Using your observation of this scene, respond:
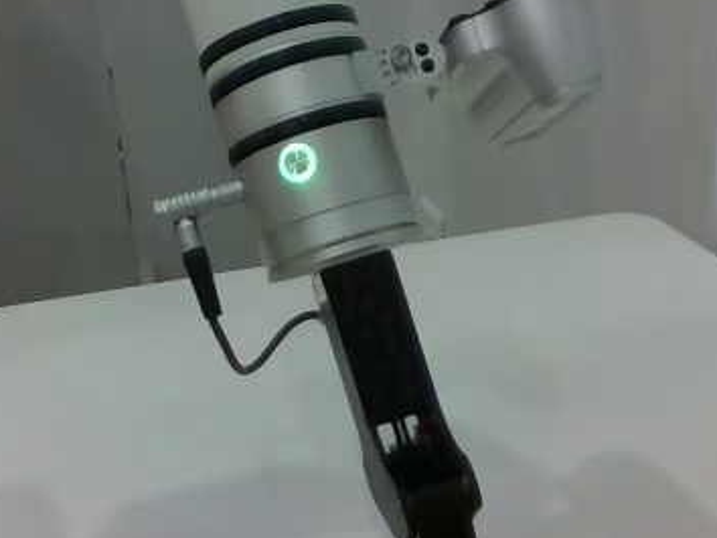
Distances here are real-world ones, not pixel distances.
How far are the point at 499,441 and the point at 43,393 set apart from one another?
249 mm

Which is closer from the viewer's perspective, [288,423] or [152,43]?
[288,423]

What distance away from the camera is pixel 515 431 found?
0.64 metres

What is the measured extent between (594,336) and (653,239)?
0.16 m

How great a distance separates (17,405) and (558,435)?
0.29m

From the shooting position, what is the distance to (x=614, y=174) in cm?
103.2

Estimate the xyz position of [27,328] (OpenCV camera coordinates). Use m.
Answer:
(-0.202, 0.036, 0.739)

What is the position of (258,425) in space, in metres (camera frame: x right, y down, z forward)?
(-0.052, 0.082, 0.639)

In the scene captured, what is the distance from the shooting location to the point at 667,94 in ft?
3.07

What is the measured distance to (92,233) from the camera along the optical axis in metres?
1.81

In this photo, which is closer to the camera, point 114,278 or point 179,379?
point 179,379

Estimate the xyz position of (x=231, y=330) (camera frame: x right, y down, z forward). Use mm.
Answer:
(-76, 37, 736)

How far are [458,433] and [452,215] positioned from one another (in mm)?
817

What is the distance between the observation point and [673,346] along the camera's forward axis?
2.355 feet

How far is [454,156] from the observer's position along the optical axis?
4.583 ft

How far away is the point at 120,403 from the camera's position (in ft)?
2.16

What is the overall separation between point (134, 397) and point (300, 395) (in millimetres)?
91

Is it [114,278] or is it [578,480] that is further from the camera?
[114,278]

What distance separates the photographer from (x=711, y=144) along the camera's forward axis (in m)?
0.88

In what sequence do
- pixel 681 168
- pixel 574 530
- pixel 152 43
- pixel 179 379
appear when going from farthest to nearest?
pixel 152 43 → pixel 681 168 → pixel 179 379 → pixel 574 530

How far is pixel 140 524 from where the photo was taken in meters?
0.56

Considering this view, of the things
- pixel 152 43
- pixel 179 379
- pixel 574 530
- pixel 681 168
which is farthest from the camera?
pixel 152 43

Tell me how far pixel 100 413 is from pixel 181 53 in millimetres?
1149
